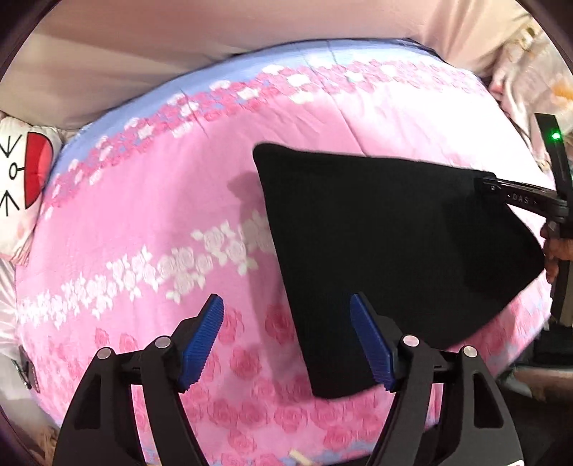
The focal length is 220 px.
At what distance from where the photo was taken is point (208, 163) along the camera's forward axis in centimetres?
25.9

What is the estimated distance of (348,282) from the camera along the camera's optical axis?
7.23 inches

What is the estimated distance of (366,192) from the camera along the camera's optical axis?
0.21 meters

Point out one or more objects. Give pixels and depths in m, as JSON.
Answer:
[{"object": "pants", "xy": [387, 251], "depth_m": 0.192}]

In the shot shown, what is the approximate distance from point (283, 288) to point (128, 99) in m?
0.53

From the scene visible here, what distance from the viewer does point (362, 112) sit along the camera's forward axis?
275mm

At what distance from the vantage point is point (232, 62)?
0.33 m

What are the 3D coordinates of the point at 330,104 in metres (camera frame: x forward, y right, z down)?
(0.284, 0.065, -0.206)

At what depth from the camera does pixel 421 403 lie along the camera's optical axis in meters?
0.04

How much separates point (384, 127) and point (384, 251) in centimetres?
19.2

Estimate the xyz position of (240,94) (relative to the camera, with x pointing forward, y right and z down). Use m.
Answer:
(0.304, -0.078, -0.243)

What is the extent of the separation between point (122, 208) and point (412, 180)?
0.38 metres

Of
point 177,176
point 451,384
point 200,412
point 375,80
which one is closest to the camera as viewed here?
point 451,384

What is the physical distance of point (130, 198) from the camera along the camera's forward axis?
0.832ft

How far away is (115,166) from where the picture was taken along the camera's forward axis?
280 mm

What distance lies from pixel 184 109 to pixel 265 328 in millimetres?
363

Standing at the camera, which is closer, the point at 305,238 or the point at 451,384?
the point at 451,384
